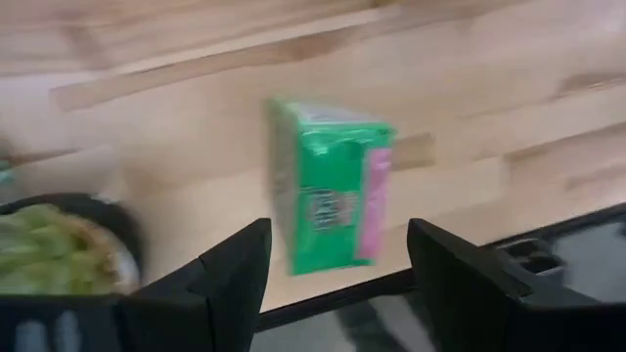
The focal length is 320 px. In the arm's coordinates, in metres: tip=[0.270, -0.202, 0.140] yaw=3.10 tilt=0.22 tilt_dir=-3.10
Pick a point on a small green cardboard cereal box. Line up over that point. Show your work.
Small green cardboard cereal box: pixel (328, 186)
Spot straight below the gripper: (322, 199)
Offset right in the picture ~ 0.003 m
Offset up in the picture ~ 0.006 m
Picture right, in the arm's axes = (cos(yaw), sin(yaw)) = (cos(3.10), sin(3.10)) = (-0.999, 0.042)
Picture up, in the arm's axes = (-sin(yaw), cos(yaw)) = (-0.042, -0.999)
Move = offset right * picture right + offset up * picture up = 0.003 * (-0.999, 0.042) + 0.006 * (-0.042, -0.999) = (-0.003, -0.006) m
New position = tip + move = (0.270, -0.202) + (-0.003, -0.006) = (0.267, -0.208) m
Length of the move = sqrt((-0.003)**2 + (-0.006)**2) = 0.007 m
Already lined up (within 0.02 m)? 0.007 < 0.02, so yes
